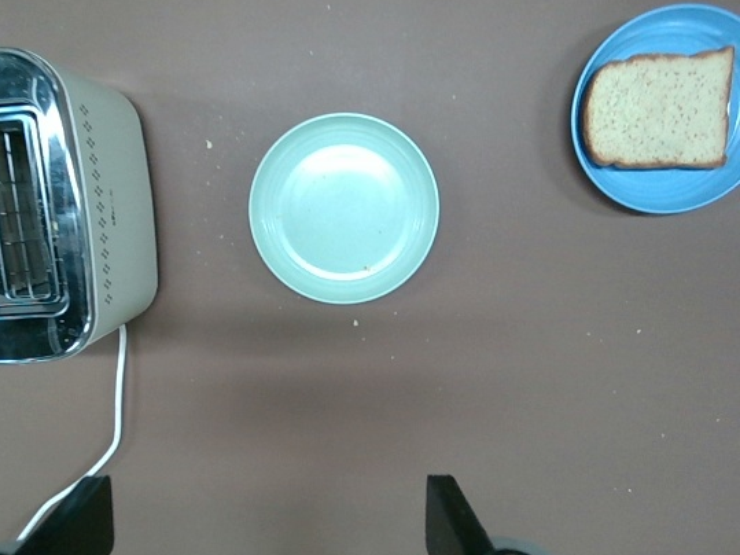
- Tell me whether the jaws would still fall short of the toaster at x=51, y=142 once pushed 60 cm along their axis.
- No.
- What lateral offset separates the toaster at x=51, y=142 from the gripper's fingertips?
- 18.5 cm to the left.
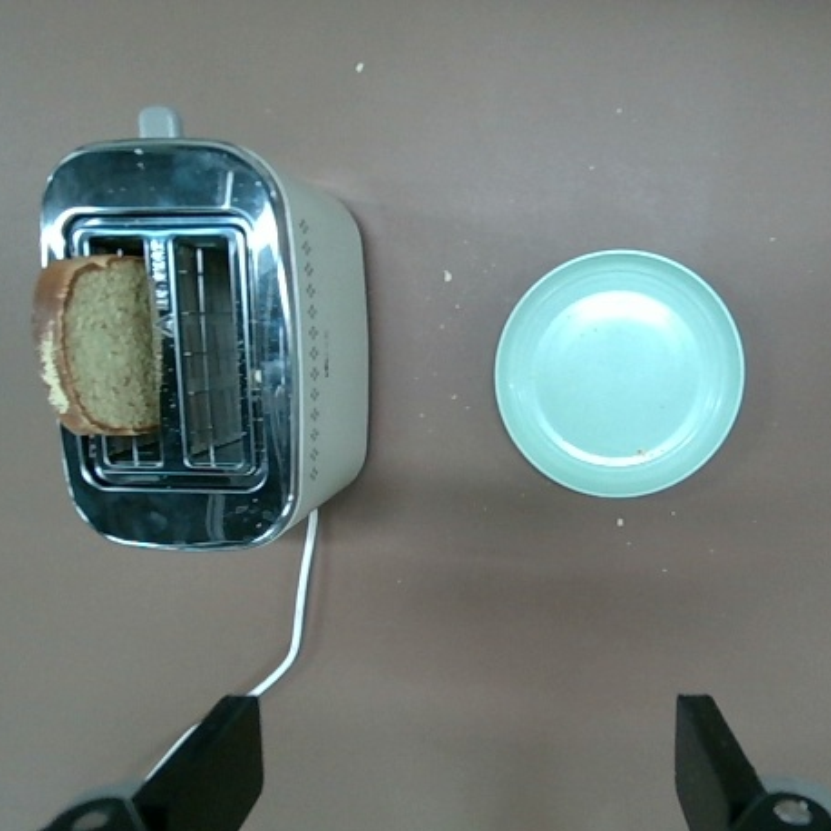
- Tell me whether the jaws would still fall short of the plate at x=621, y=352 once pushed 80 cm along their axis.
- No.
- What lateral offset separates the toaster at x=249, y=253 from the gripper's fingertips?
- 14.6 cm to the left.
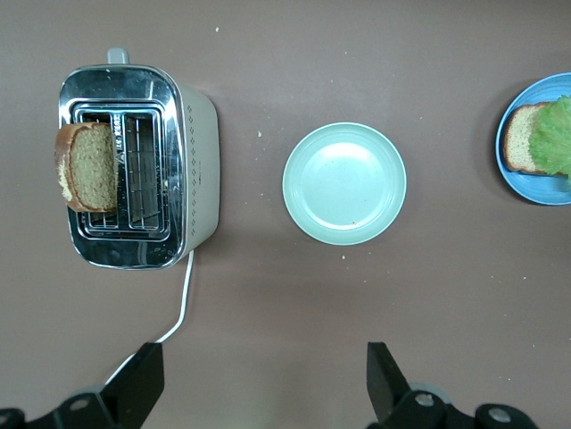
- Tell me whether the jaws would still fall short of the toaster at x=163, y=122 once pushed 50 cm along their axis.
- No.
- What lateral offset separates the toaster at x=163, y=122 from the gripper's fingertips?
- 13.7 cm to the left.
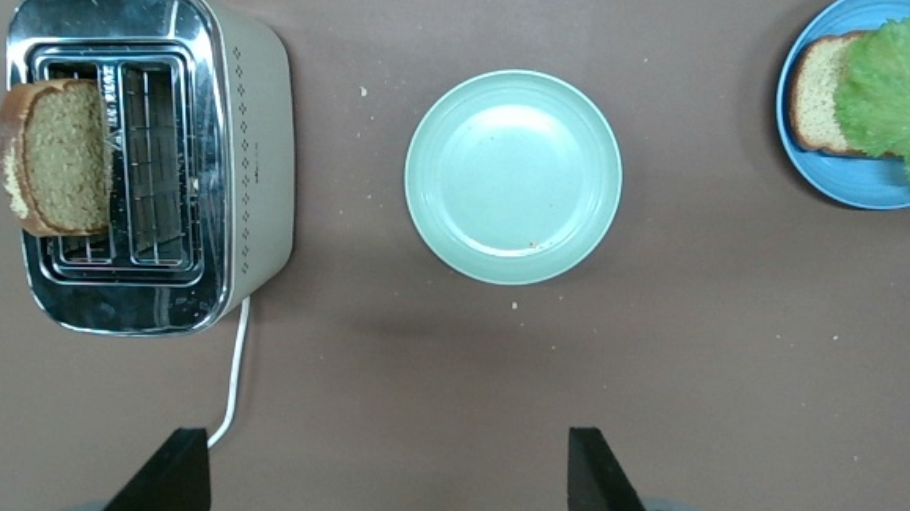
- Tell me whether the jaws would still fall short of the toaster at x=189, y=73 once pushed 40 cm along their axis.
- No.
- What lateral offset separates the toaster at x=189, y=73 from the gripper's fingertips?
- 15.1 cm to the left.
